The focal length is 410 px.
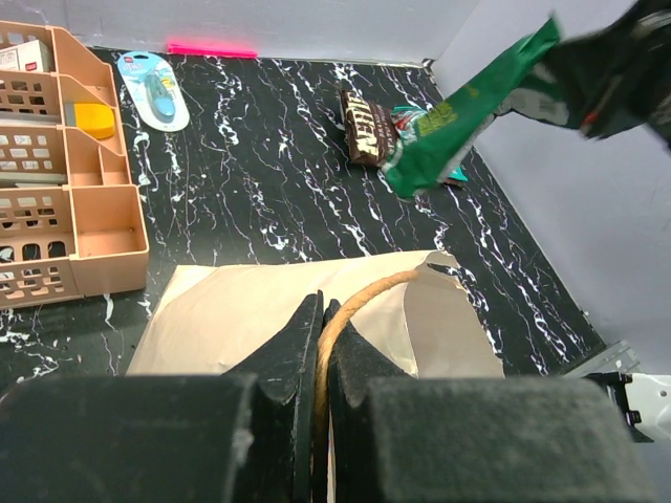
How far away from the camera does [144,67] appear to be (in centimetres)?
63.2

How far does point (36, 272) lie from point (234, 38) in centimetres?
53.8

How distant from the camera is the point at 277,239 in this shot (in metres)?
0.58

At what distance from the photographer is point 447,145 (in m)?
0.34

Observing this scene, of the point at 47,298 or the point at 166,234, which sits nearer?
the point at 47,298

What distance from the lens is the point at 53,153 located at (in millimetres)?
461

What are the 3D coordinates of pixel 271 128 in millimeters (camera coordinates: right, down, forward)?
(-94, -208, 678)

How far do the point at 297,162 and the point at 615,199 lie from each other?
56.2cm

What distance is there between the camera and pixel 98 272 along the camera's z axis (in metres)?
0.41

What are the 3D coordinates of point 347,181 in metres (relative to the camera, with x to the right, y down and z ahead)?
(0.033, -0.121, 0.687)

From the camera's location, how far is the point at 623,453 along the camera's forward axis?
0.096ft

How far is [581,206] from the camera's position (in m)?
0.77

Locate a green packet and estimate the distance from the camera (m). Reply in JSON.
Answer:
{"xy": [461, 113], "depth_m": 0.335}

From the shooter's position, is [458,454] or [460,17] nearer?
[458,454]

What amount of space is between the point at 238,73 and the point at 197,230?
33.3 centimetres

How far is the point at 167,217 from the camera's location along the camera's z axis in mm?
528

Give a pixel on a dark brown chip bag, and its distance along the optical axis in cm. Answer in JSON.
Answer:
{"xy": [364, 126], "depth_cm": 71.0}

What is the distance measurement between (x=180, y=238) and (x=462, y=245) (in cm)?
46.9

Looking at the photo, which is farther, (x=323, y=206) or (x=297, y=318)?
(x=323, y=206)
